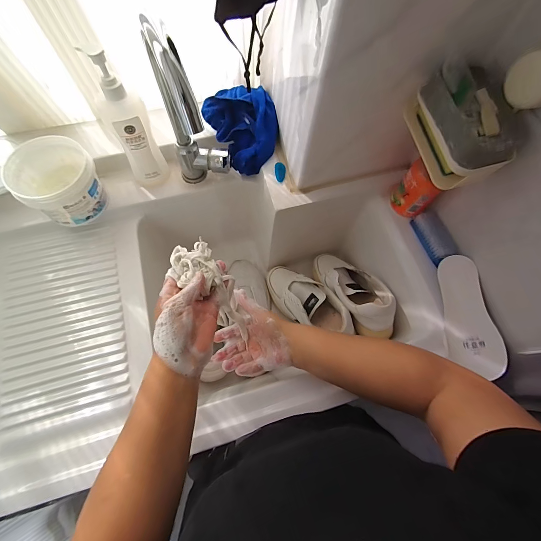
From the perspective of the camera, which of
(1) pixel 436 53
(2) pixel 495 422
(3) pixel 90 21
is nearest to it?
(2) pixel 495 422

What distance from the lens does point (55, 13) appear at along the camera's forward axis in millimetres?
404

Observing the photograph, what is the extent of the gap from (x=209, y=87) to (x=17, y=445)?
66.3 cm

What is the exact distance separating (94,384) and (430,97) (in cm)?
60.6

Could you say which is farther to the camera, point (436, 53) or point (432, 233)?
point (432, 233)

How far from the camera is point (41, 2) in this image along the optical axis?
388 millimetres

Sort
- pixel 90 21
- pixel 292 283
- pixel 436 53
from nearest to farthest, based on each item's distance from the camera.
pixel 436 53
pixel 90 21
pixel 292 283

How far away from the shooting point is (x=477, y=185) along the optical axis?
1.420 ft

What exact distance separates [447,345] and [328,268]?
0.854 ft

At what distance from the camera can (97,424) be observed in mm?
420

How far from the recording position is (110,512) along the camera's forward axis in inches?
10.27

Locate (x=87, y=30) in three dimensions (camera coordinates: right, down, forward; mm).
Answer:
(-269, -353, 432)

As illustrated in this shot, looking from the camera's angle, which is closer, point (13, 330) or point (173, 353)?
point (173, 353)

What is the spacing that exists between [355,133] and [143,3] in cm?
38.0

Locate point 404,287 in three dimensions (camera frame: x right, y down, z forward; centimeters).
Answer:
(24.5, 3.2, 53.8)

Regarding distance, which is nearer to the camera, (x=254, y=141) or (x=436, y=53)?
(x=436, y=53)

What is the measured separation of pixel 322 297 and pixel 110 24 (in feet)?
1.843

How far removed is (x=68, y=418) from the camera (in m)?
0.419

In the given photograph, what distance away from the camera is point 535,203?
0.353m

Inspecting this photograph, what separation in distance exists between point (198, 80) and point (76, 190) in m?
0.308

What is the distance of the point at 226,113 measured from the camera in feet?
1.731

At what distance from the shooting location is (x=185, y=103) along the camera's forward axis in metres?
0.292

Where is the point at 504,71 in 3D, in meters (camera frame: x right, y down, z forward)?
(0.289, -0.246, 0.363)
